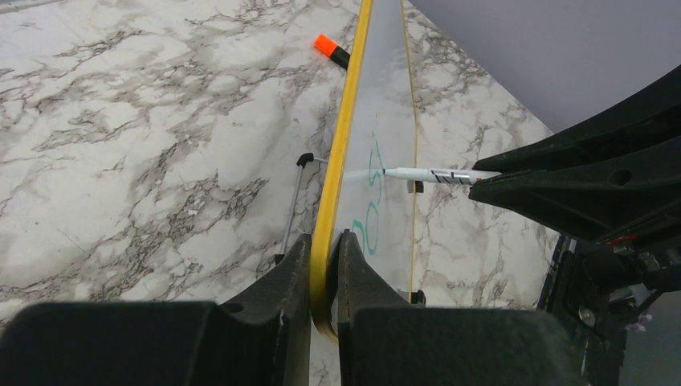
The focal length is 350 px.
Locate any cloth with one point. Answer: not in this picture
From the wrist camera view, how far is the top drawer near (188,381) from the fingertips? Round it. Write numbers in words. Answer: can't see any top drawer
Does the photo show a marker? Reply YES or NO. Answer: YES
